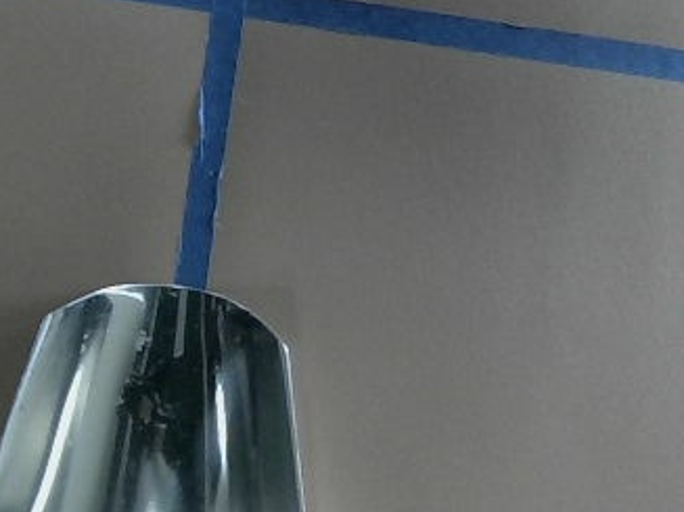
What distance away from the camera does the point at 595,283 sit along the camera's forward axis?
309 mm

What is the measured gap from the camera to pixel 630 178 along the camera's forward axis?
311mm

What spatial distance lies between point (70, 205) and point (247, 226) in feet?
0.18

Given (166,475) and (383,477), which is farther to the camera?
(383,477)

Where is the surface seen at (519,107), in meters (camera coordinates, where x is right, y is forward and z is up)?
(0.056, 0.308, 0.046)

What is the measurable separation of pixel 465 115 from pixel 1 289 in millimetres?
153

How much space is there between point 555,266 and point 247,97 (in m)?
0.11

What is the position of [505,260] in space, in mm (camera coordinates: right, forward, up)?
(51, 306, -1)

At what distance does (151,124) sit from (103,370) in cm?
7.7

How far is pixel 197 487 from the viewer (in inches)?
10.83

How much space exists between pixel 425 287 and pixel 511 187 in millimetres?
42

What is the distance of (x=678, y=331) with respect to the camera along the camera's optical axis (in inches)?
12.23

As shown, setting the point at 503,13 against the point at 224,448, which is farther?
the point at 503,13

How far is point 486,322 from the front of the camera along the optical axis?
0.30m

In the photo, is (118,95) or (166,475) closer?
(166,475)

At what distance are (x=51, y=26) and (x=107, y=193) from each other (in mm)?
53

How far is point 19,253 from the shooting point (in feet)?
0.96

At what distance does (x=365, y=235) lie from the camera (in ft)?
0.99

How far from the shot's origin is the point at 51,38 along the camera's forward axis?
11.67 inches

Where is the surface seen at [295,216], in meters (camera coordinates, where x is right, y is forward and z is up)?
(-0.014, 0.301, 0.012)

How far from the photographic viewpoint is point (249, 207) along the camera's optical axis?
30.0 centimetres
